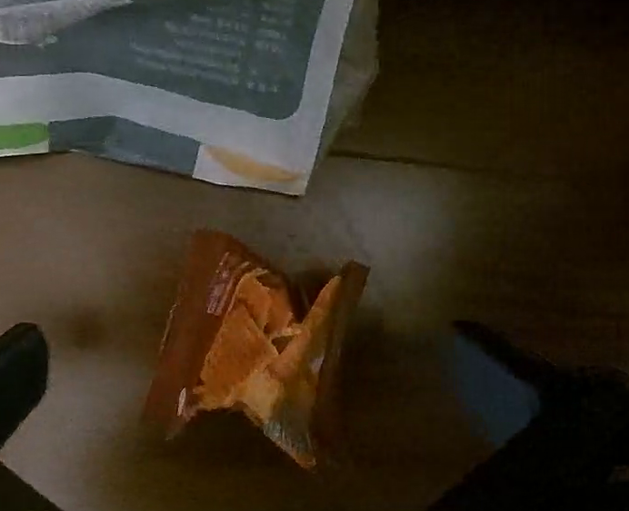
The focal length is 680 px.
Input: If I'm looking through this camera, how far away is the spot at x=413, y=117? Measure in metres. Format: JSON
Output: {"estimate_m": 0.192}
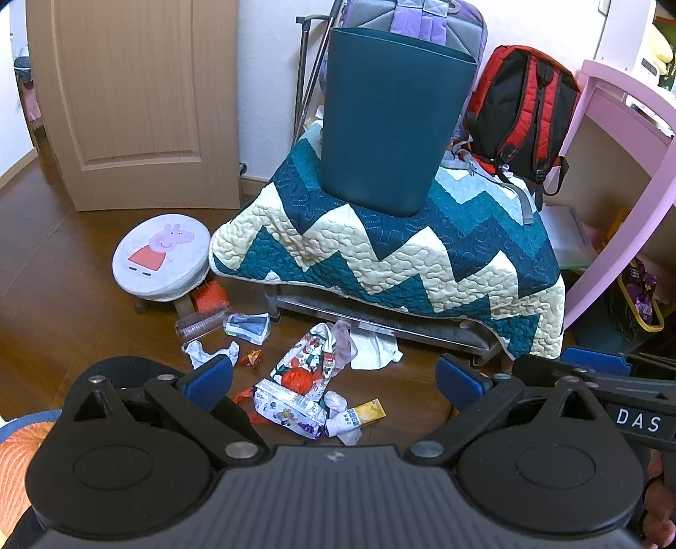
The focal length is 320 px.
Input: If I'm looking through this camera, how far away is the spot at x=102, y=117? Measure in metres. Format: JSON
Output: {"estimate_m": 0.733}
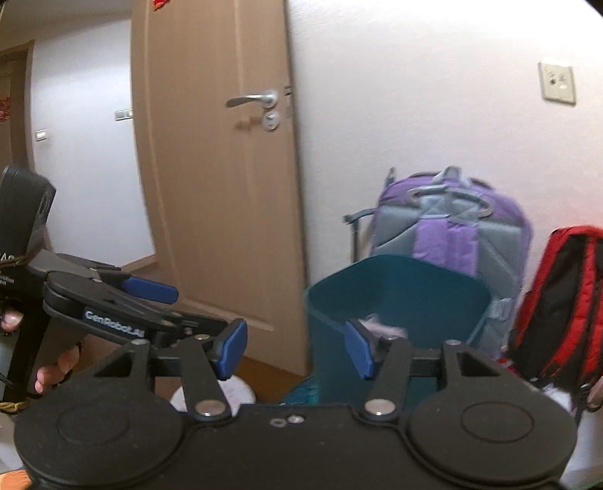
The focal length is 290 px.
Input: If I'm looking through this camera, how far away is the spot at x=432, y=290? Measure in metres. Format: JSON
Output: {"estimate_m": 0.442}
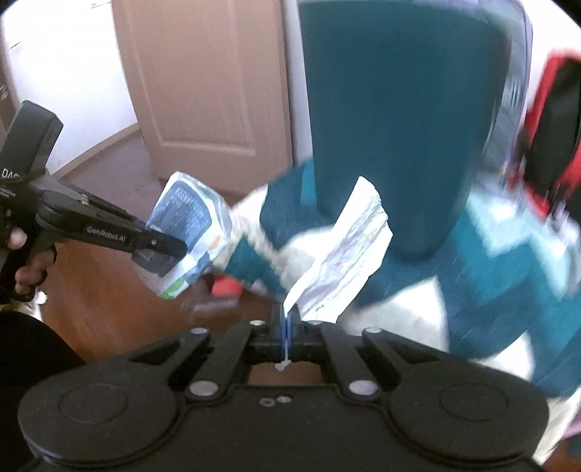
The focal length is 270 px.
Input: If I'm looking through this camera, how far away is the spot at x=73, y=165? Measure in metres. Format: JSON
Output: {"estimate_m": 1.710}
